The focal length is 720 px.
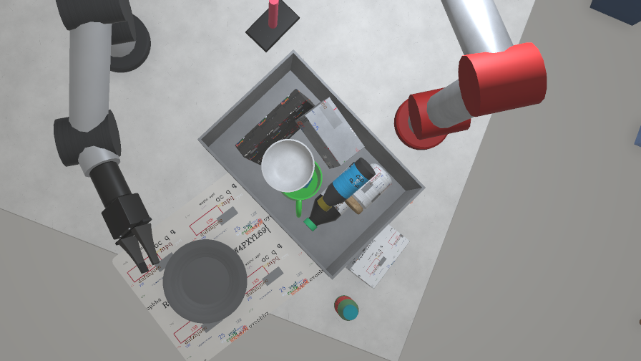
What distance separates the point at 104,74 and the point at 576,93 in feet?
6.042

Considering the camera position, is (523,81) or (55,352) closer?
(523,81)

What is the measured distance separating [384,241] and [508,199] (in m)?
1.199

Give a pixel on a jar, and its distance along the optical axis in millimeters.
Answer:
(370, 190), 1467 millimeters

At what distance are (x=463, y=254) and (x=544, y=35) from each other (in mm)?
854

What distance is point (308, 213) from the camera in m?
1.574

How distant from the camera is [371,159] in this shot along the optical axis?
1591 millimetres

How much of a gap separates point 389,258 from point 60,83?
0.800m

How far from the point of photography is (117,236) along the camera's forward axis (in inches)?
55.15

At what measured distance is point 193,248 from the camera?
1.540 metres

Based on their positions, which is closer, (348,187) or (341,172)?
(348,187)

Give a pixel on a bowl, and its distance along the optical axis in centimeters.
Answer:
(287, 165), 147.0 centimeters

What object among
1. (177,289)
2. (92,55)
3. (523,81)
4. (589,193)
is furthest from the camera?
(589,193)

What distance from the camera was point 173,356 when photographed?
96.80 inches

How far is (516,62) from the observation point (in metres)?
1.022

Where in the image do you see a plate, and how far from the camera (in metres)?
[204,281], 1.548 metres

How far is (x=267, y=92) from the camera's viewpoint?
158.1 centimetres

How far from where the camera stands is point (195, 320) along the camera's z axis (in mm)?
1529

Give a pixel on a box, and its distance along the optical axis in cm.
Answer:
(378, 256), 150.6 cm

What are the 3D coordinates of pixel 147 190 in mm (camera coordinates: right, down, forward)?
(-374, 21, 1553)

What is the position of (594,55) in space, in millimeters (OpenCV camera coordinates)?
(1003, -458, 2631)
